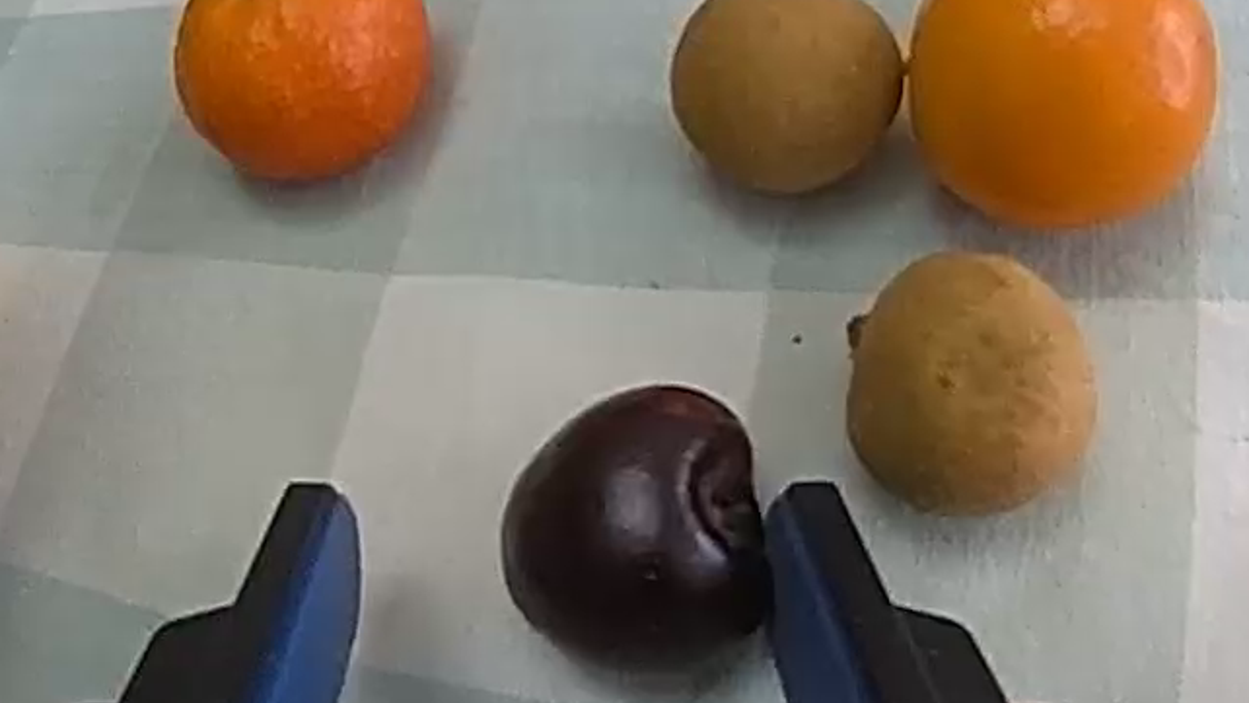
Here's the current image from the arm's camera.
Prompt: Using screen coordinates where y increases downward, is the dy needed to move a cursor from the dark plum to the orange at pixel <1065, 71> negative or positive?
[1] negative [2] positive
Response: [1] negative

Prompt: If this photo were turned upside down, which would then appear lower in it: the dark plum or the orange at pixel <1065, 71>?
[1] the orange [2] the dark plum
Response: [1] the orange

Prompt: Which way would a fan aimed from the dark plum at the orange at pixel <1065, 71> push the air, left or right as seen by the camera?
[1] right [2] left
Response: [1] right

Prompt: To shrink the gap between the dark plum and the brown fruit at pixel <971, 382>, which way in the picture should the dark plum be slid, left or right?
[1] right [2] left
Response: [1] right

Prompt: To tow the brown fruit at pixel <971, 382> toward the nearer side edge of the picture, do you pull it right?
[1] yes [2] no
Response: [1] yes

